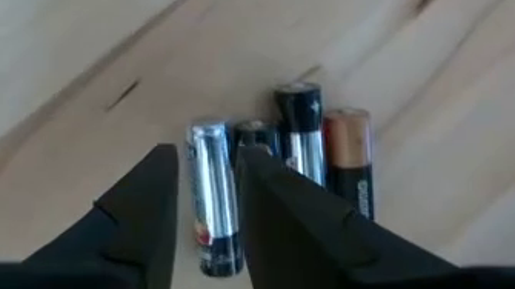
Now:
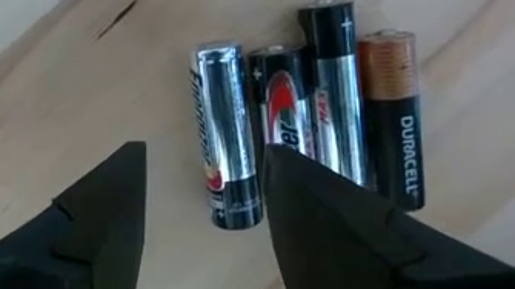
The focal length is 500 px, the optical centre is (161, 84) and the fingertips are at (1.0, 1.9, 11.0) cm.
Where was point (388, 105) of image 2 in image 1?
[347, 172]
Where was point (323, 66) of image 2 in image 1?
[295, 140]
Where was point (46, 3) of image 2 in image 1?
[63, 81]
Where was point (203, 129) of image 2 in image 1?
[196, 193]
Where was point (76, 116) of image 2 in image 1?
[84, 178]
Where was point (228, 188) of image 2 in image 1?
[215, 243]
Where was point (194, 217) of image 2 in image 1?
[187, 265]
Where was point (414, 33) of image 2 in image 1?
[368, 111]
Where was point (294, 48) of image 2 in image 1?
[271, 123]
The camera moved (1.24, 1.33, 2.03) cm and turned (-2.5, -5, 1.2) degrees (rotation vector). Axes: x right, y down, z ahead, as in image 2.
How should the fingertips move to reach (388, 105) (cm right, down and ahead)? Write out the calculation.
Match in image 1: (347, 172)
Lens distortion: small
Without the rotation = (347, 172) rotated by (2.5, 5, -1.2) degrees = (399, 148)
Parallax in y = 148 - 105 = 43 px
Pixels from centre = 148 - 84 = 64 px
Depth = (focal length · move down - pixels from centre · move ahead) / parallax = (500 · 1.33 - 64 · 2.03) / 43 = (665 - 129.92) / 43 = 535.08 / 43 = 12.4 cm
Right of the camera = (x - centre x) · depth / focal length = (388 - 161) · 12.4 / 500 = 5.6 cm
Down from the camera = (y - centre y) · depth / focal length = (105 - 84) · 12.4 / 500 = 0.5 cm
Offset = (right, down, depth) - fingertips = (5.6, 0.5, 12.4) - (1.0, 1.9, 11.0) = (4.6, -1.4, 1.4) cm
Is that point where the fingertips would close? no
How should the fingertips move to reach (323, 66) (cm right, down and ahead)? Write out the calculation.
Match in image 1: (295, 140)
Lens distortion: small
Without the rotation = (295, 140) rotated by (2.5, 5, -1.2) degrees = (343, 116)
Parallax in y = 116 - 66 = 50 px
Pixels from centre = 116 - 84 = 32 px
Depth = (focal length · move down - pixels from centre · move ahead) / parallax = (500 · 1.33 - 32 · 2.03) / 50 = (665 - 64.96) / 50 = 600.04 / 50 = 12.0 cm
Right of the camera = (x - centre x) · depth / focal length = (323 - 161) · 12.0 / 500 = 3.9 cm
Down from the camera = (y - centre y) · depth / focal length = (66 - 84) · 12.0 / 500 = -0.4 cm
Offset = (right, down, depth) - fingertips = (3.9, -0.4, 12.0) - (1.0, 1.9, 11.0) = (2.9, -2.3, 1.0) cm
Is that point where the fingertips would close? no
